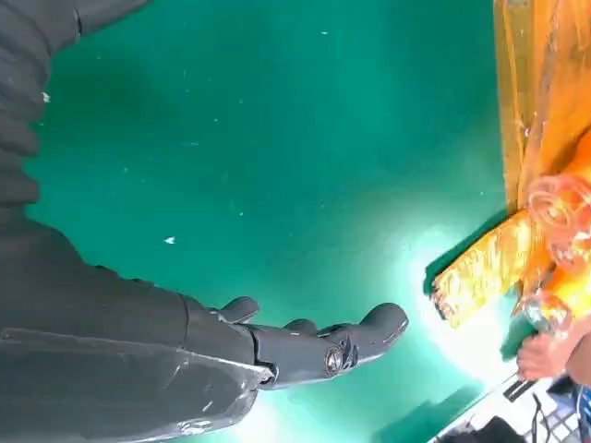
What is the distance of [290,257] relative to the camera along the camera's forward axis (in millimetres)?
301

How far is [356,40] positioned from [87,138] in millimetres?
152

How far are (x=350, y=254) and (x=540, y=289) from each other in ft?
1.122

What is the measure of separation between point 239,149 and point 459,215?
0.232 m

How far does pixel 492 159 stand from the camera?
342mm

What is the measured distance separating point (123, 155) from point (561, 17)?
12.16 inches

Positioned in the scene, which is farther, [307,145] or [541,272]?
[541,272]

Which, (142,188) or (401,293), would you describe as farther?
(401,293)

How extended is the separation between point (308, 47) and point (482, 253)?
298 mm

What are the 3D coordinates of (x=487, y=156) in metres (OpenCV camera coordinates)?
(0.165, -0.056, 0.337)

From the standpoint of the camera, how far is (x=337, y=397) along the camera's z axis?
18.30 inches

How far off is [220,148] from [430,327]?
35.8 centimetres

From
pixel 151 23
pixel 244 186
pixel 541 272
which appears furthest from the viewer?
pixel 541 272

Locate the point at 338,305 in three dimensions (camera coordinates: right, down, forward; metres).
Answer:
(0.039, 0.076, 0.363)

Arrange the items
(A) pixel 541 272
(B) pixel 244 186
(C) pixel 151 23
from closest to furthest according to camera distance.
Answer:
(C) pixel 151 23 < (B) pixel 244 186 < (A) pixel 541 272

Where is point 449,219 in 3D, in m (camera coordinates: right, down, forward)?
(0.143, -0.002, 0.364)

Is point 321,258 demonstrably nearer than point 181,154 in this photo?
No

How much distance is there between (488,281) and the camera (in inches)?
17.77

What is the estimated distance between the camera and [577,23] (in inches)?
11.27

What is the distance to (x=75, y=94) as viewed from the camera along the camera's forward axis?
0.598 ft

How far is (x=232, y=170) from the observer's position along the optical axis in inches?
9.36

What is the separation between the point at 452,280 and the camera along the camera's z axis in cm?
41.0

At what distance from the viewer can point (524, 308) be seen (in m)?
0.521
